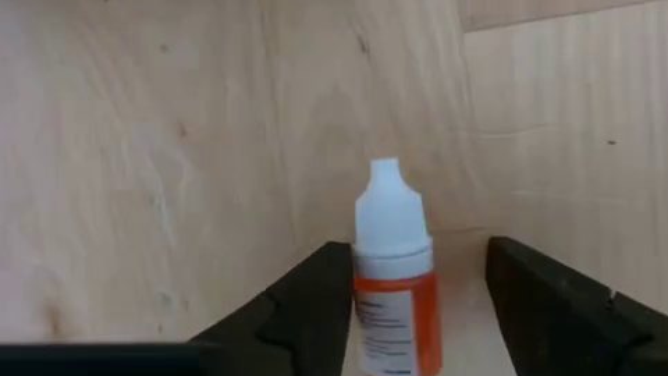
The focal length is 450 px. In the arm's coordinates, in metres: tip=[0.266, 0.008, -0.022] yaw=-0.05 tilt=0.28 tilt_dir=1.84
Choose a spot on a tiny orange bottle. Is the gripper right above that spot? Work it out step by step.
Tiny orange bottle: pixel (394, 301)
Spot straight below the gripper: (423, 251)
Error right in the image ≈ -0.006 m
Error up in the image ≈ -0.005 m
Image right, in the arm's axes = (cos(yaw), sin(yaw)) = (cos(-0.05), sin(-0.05)) = (0.999, -0.050)
Image up, in the arm's axes = (-sin(yaw), cos(yaw)) = (0.050, 0.999)
Move = error right × image right + error up × image up = -0.006 × (0.999, -0.050) + (-0.005) × (0.050, 0.999) = (-0.006, -0.005) m
New position = tip + move = (0.266, 0.008) + (-0.006, -0.005) = (0.260, 0.003) m
Distance to move = √((-0.006)² + (-0.005)²) = 0.008 m
Lined up (within 0.02 m)? 0.008 < 0.02, so yes
